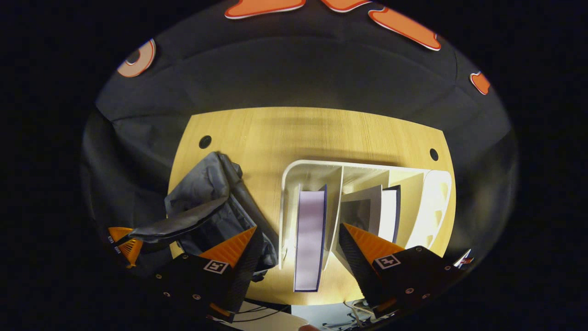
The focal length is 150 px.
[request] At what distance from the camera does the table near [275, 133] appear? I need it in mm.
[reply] Depth: 459 mm.
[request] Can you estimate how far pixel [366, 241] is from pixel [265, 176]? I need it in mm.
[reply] approx 358 mm
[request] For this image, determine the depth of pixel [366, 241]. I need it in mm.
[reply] Roughly 102 mm.
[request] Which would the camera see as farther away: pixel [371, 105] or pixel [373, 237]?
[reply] Pixel [371, 105] is more distant.
